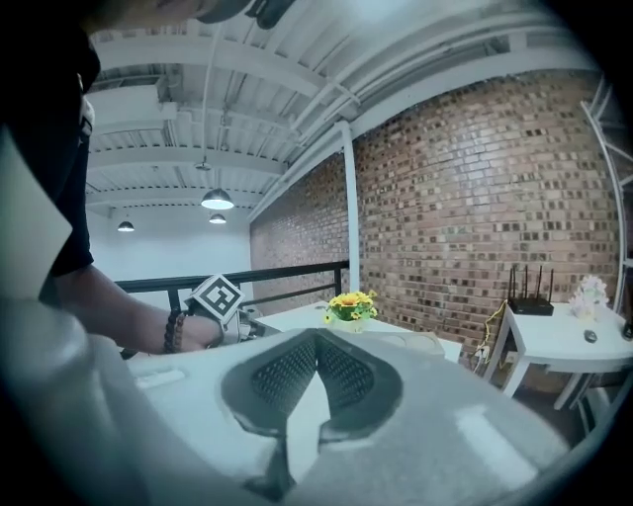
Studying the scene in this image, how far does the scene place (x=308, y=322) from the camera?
0.687 metres

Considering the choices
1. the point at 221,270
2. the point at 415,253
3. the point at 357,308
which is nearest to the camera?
the point at 357,308

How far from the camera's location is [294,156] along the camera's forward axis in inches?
101.55

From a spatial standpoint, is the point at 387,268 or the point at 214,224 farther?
the point at 214,224

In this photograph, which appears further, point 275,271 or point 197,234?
point 197,234

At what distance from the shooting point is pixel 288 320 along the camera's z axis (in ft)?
2.355

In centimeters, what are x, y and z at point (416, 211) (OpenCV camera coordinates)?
(77.7, -32.9, 102.6)

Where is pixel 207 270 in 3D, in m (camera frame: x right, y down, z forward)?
(-3.799, 0.562, 4.482)

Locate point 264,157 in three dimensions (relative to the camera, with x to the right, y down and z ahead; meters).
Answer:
(-1.022, -1.867, 2.522)

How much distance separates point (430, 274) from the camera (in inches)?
37.73

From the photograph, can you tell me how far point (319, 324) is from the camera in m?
0.656

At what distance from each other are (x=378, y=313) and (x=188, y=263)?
5.600 m

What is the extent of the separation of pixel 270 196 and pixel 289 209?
3.292ft

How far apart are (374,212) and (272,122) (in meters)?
1.706

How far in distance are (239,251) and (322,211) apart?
4.368 m

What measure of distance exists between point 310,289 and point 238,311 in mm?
1100

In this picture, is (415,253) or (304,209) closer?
(415,253)

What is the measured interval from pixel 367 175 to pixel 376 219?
0.479 meters

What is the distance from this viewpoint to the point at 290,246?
2.758m

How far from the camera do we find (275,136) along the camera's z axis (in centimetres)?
173.2

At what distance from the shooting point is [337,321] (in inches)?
21.31

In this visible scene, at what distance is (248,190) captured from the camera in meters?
3.928

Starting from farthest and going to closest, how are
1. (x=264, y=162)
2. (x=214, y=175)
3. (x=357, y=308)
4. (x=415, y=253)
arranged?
(x=214, y=175)
(x=264, y=162)
(x=415, y=253)
(x=357, y=308)
